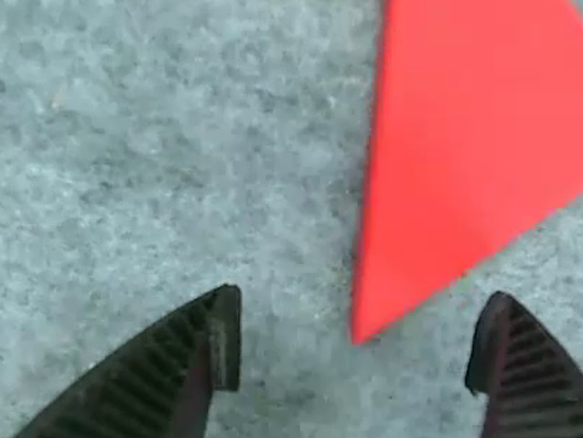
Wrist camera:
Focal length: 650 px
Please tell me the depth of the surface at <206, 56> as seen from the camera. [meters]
0.112 meters.
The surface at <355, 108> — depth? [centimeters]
11.6 centimeters.
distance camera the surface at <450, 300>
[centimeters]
13.6 centimeters.
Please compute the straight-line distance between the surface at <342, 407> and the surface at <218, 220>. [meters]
0.054 meters.
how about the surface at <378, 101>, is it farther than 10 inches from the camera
No.
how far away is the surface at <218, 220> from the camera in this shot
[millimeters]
127 millimeters.
